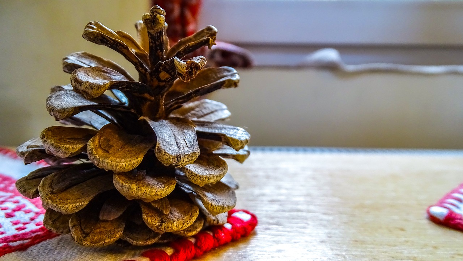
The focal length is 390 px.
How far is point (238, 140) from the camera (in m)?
0.126
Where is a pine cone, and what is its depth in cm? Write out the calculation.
Location: (136, 141)
Edge pixels: (81, 243), (208, 26)
Span in the image = sqrt((208 - 81)^2 + (243 - 26)^2) = 251 px
Physical span: about 8.0 cm
Distance = focal length * physical span / span in the image = 390 * 8.0 / 251 = 12.4 cm
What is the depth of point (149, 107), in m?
0.132
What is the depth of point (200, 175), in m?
0.118
